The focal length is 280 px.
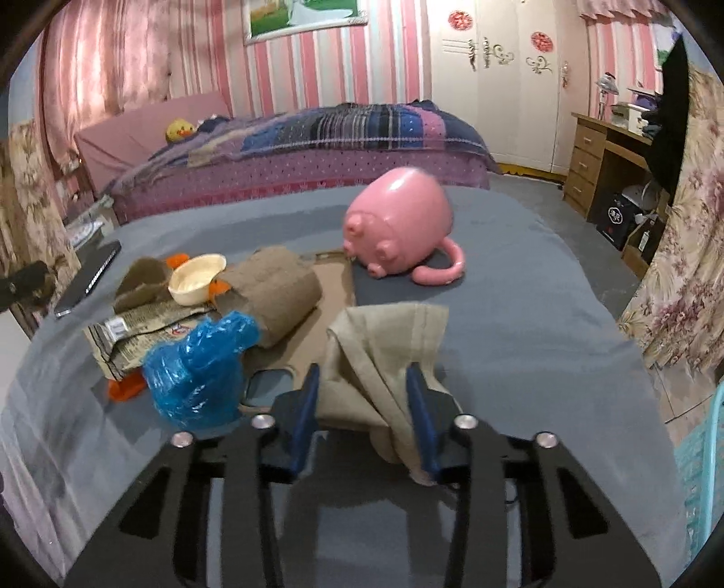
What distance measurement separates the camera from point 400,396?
0.346ft

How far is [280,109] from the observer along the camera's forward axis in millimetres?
2447

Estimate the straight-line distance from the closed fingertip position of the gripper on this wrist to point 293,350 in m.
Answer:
0.061

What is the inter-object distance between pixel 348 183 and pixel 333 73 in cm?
216.5

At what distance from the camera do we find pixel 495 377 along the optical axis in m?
0.145

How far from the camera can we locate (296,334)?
180 millimetres

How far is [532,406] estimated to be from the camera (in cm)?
12.7

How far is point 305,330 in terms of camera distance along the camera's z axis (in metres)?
0.182

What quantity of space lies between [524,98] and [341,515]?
2728mm

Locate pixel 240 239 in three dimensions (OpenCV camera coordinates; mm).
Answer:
(-127, -59, 267)

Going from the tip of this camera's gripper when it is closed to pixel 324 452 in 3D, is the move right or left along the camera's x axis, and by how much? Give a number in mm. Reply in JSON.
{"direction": "left", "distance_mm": 20}

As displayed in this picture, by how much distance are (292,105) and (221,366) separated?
125.12 inches

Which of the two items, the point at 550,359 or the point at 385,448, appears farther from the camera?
the point at 550,359

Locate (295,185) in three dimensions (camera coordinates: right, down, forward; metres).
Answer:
(-0.277, -0.456, 1.060)

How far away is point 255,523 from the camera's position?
3.9 cm

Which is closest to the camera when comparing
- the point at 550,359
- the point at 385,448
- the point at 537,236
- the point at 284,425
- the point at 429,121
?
the point at 284,425

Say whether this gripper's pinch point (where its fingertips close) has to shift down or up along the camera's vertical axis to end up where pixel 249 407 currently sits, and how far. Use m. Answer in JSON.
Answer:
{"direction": "down", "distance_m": 0.024}

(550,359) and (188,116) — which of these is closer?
(550,359)

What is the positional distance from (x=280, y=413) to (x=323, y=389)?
2.6cm

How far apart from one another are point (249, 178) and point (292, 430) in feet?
3.974

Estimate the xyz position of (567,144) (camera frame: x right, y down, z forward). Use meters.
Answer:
(1.900, -1.411, 1.775)

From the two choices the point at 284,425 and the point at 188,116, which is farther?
the point at 188,116

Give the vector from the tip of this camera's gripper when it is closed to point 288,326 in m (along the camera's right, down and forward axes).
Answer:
(-0.047, -0.018, 0.037)

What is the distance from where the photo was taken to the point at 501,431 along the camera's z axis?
120 mm

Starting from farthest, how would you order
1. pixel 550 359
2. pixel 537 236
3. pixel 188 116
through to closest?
pixel 188 116, pixel 537 236, pixel 550 359

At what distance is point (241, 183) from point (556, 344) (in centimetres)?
124.3

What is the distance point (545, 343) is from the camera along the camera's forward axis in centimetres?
15.6
